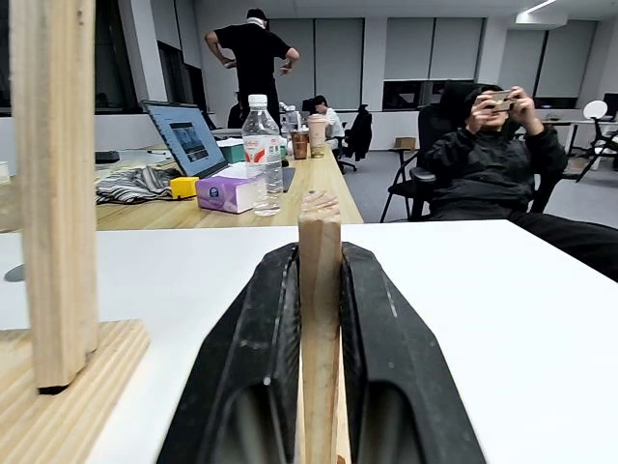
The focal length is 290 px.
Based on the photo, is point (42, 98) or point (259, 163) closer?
point (42, 98)

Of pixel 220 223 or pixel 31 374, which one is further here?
pixel 220 223

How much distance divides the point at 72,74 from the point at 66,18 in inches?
0.97

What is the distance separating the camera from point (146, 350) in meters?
0.23

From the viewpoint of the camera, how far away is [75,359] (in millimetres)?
185

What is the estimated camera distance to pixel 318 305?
0.295 feet

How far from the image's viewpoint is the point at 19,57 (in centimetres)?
13.1

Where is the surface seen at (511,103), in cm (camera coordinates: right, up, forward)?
(67.5, 47.4, 100.5)

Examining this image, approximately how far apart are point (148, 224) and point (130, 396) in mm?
422

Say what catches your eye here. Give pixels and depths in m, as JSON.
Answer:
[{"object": "short wooden crossbar", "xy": [321, 291], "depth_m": 0.088}]

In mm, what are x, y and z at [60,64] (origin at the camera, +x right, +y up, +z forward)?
(-123, 86, 139)

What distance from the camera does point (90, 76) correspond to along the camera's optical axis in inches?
6.11

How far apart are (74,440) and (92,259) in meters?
0.10

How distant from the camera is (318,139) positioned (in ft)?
4.40

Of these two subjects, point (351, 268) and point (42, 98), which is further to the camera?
point (42, 98)

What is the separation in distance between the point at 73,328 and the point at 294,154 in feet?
3.92

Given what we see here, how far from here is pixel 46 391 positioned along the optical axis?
0.18 meters

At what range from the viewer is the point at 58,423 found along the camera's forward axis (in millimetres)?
161
